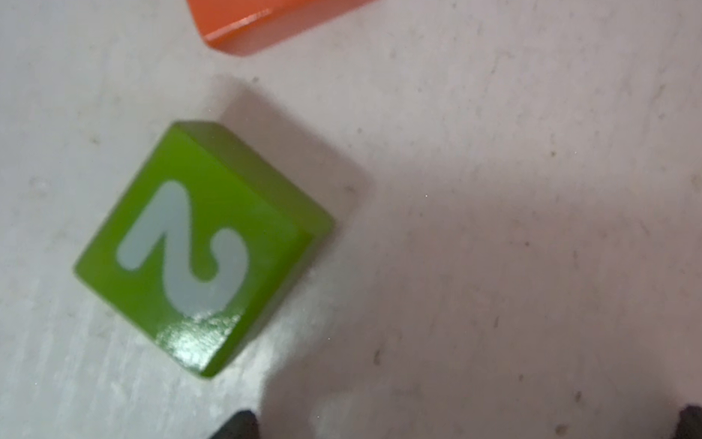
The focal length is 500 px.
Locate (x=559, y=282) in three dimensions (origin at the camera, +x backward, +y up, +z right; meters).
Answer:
(-0.096, -0.012, 0.041)

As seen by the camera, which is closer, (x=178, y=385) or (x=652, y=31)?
(x=652, y=31)

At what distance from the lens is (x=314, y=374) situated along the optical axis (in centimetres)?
11.1

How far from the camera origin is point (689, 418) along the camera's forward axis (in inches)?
3.25

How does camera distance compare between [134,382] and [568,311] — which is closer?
[568,311]

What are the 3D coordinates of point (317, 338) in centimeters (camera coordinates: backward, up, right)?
(-11.0, -2.2, -0.5)

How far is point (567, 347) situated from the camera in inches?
3.83

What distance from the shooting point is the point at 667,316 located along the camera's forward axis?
0.091 meters

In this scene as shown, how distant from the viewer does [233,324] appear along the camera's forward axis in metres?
0.097

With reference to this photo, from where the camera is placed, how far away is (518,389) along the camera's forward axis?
0.101m

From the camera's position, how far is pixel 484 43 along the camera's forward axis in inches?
3.64

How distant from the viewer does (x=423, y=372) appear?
4.15 inches

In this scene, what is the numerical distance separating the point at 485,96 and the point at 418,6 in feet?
0.069

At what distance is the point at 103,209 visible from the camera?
4.57 inches

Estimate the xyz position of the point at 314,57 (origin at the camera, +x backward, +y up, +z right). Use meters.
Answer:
(-0.101, 0.030, -0.007)

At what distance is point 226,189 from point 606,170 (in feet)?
0.229

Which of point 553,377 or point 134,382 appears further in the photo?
point 134,382

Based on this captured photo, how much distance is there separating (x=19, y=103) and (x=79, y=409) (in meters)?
0.058

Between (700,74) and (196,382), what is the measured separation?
116 millimetres

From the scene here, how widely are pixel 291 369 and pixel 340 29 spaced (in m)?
0.064

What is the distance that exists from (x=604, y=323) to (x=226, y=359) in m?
0.070
